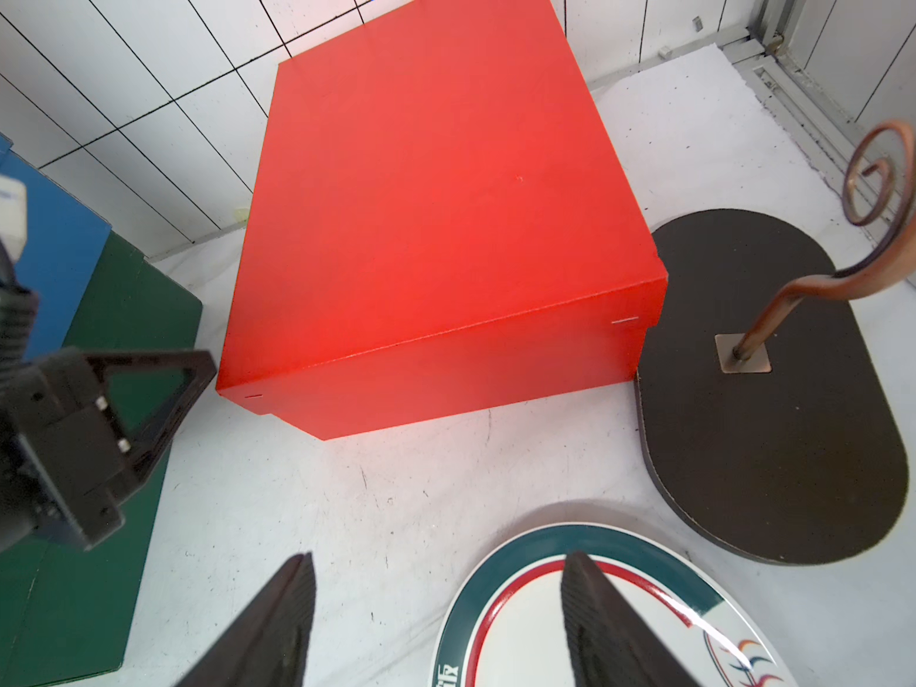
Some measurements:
Input: In the photo, does the plate @ (528, 537) appear to the left of the hand?
Output: no
Input: Along the viewing direction, how far away is the plate @ (528, 537) (m)?
Output: 0.243 meters
